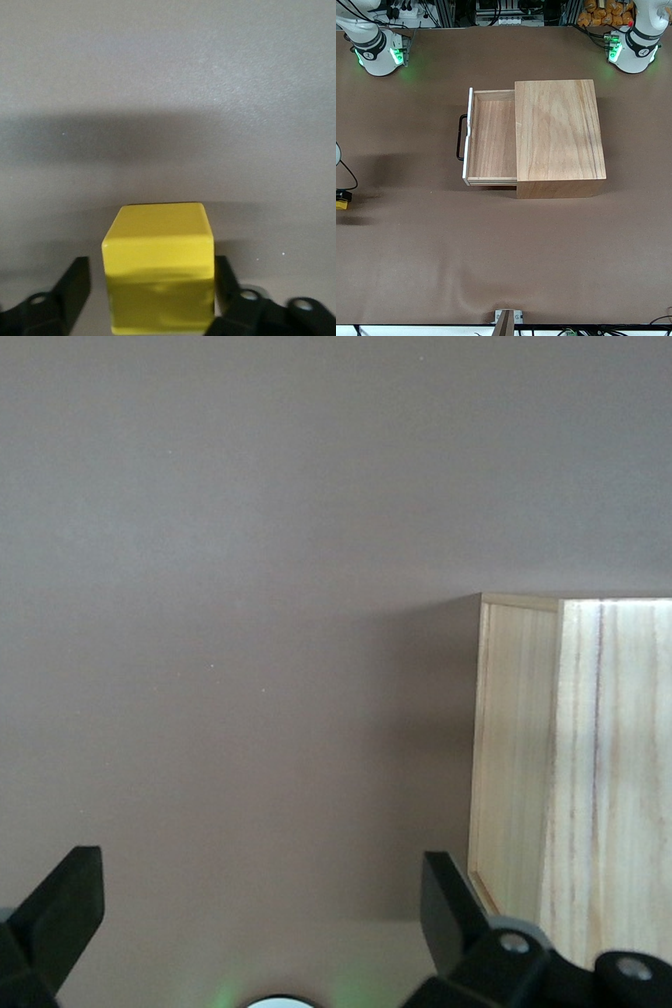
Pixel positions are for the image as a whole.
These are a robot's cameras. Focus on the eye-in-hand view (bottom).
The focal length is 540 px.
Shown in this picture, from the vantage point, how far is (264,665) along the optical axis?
629 millimetres

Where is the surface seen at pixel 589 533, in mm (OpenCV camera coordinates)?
(278, -152, 618)

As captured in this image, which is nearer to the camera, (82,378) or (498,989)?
(498,989)

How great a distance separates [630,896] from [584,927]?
0.045 metres

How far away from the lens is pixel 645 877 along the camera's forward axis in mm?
455

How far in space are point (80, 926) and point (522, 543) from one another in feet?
1.947

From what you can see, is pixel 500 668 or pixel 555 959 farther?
pixel 500 668

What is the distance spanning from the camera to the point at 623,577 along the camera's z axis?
2.058ft

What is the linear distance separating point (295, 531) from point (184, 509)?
128mm

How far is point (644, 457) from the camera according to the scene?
0.608 metres

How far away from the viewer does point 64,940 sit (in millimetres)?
123

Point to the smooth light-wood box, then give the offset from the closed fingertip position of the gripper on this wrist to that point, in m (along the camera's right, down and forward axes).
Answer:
(608, 785), offset (0.236, 0.025, 0.277)

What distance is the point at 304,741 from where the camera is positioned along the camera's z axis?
64.5 centimetres

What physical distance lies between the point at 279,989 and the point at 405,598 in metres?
0.525

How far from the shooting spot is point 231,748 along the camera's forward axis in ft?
2.113

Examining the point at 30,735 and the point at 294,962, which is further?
the point at 294,962

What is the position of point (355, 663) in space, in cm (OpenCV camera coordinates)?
(2.1, -1.0, 63.2)

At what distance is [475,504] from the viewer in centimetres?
60.9
